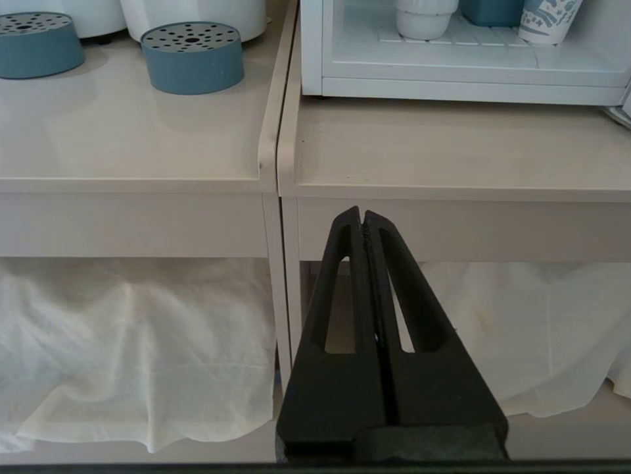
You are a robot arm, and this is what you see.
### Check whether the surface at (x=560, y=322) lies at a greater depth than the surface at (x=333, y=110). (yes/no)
yes

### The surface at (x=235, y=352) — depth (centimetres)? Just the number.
69.6

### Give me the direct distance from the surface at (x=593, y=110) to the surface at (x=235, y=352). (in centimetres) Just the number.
59.9

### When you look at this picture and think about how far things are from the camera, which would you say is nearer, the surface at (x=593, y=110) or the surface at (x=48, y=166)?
surface at (x=48, y=166)

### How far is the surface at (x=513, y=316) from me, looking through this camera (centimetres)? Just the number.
64.6

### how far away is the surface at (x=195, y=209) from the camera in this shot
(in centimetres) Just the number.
39.8

